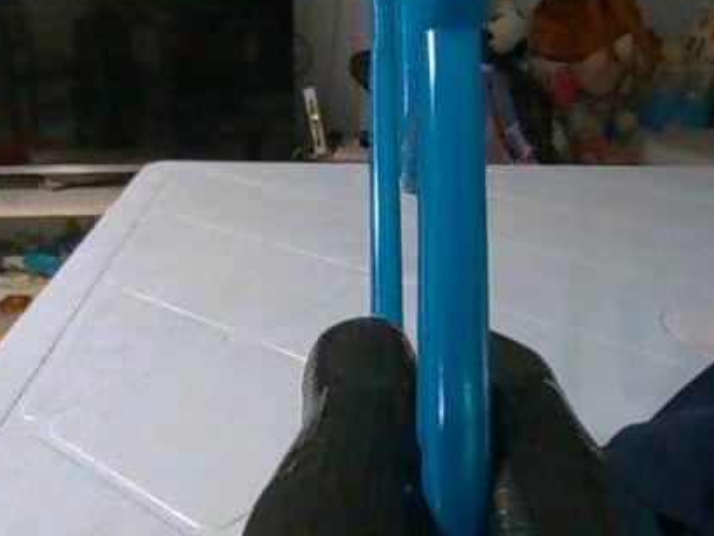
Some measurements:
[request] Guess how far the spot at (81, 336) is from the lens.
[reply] 39.9 centimeters
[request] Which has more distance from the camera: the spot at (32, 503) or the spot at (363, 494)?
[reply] the spot at (32, 503)
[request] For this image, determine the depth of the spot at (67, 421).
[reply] 32.1 centimeters
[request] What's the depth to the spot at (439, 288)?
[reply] 6.7 centimeters
